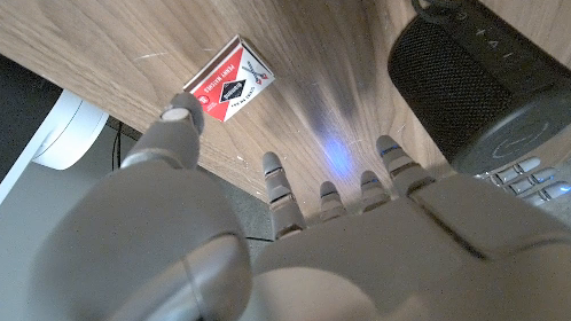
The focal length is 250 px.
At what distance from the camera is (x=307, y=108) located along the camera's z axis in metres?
0.230

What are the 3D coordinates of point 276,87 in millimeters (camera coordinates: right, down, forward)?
(-6, -54, 203)

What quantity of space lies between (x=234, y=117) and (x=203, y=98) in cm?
4.1

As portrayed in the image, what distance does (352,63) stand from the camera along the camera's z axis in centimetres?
20.3

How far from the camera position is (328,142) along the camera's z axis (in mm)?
280

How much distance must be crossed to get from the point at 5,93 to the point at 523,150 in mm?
509

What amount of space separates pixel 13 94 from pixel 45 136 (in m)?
0.063

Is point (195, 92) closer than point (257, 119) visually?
Yes

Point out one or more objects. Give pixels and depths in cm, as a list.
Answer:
- box (228, 80): 17.0 cm

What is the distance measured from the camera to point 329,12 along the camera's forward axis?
0.543ft

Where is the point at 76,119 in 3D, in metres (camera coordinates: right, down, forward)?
(-0.294, -0.053, 0.372)

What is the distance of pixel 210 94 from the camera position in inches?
6.93

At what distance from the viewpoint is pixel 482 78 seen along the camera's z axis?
5.58 inches

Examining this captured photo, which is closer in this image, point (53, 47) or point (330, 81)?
point (53, 47)

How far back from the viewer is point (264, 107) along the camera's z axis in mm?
216

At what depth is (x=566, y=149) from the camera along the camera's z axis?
1.730 feet

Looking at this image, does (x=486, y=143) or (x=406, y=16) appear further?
(x=406, y=16)

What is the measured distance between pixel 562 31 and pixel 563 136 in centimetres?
35.2
